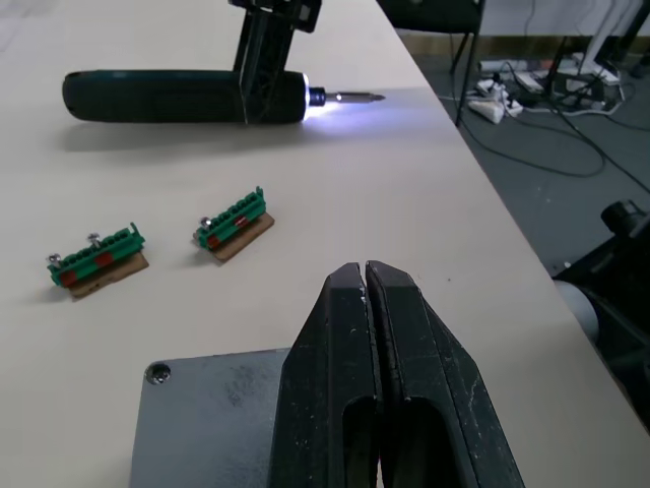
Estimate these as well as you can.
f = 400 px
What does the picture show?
A black gripper is above a pale table holding a lit power screwdriver, two green parts with screws and a grey metal plate.
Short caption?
Gripper over a workbench with a screwdriver
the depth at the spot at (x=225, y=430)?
about 11.8 centimetres
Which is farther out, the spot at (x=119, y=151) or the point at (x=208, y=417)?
the spot at (x=119, y=151)
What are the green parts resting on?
Small brown pieces on the table
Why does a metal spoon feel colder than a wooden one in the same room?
Metal conducts heat away from your hand faster than wood does.
